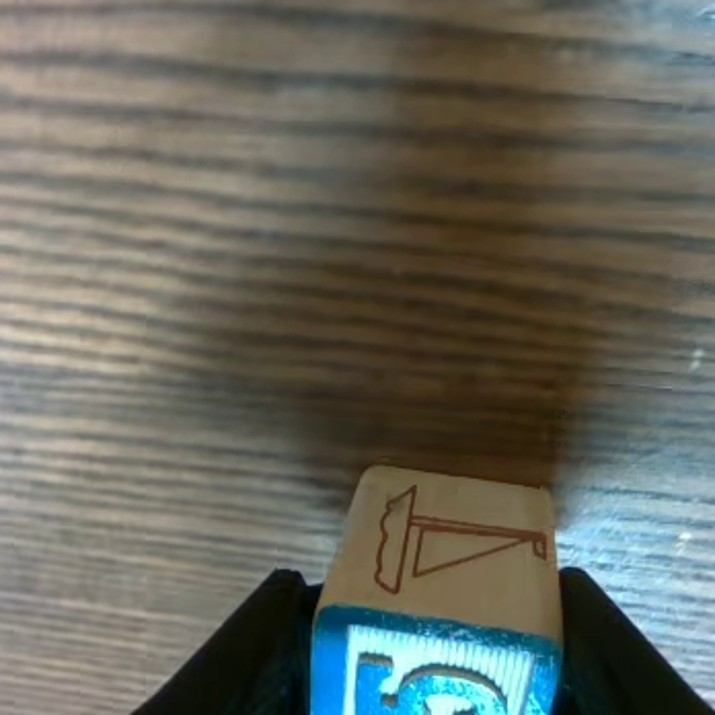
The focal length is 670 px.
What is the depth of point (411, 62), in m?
0.081
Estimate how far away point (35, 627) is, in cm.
13.3
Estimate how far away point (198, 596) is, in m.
0.123
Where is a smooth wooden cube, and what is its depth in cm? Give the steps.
Position in the image: (438, 629)
Opposite edges: (319, 603), (557, 603)
Span in pixels = 557 − 319 = 238 px
Physical span ≈ 2.9 cm
Distance = focal length × physical span ÷ span in pixels = 670 × 2.9 ÷ 238 = 8.2 cm
